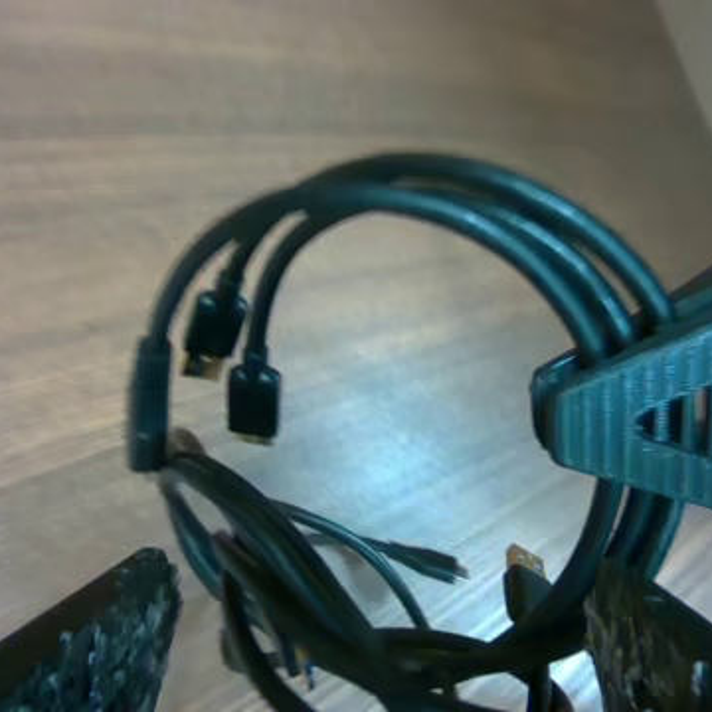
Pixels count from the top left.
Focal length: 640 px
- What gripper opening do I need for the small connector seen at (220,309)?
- Approx. 0.013 m
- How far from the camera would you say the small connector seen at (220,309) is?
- Approx. 0.171 m
